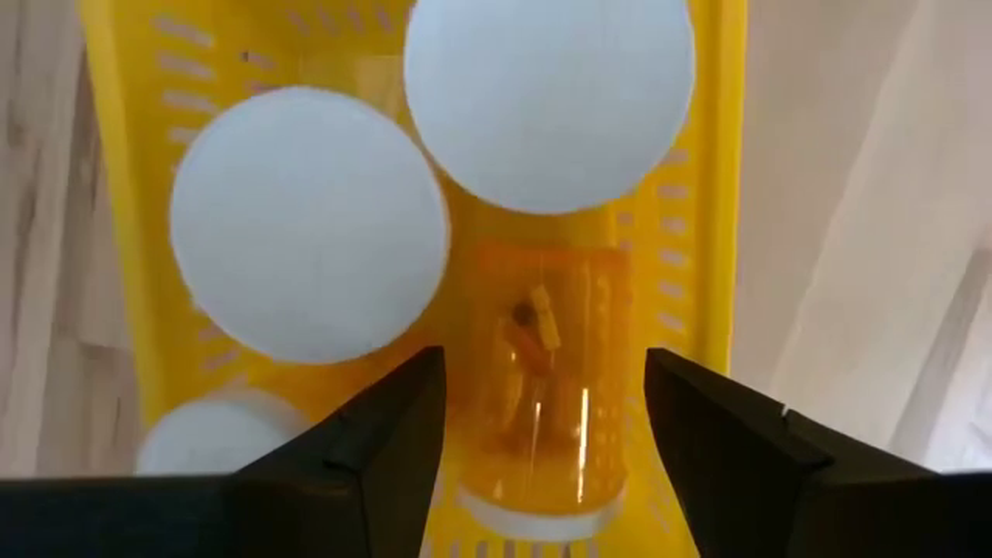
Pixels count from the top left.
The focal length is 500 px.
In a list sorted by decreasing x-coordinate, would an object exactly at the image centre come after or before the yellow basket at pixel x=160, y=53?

Before.

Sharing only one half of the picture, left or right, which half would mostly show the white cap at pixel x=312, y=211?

Left.

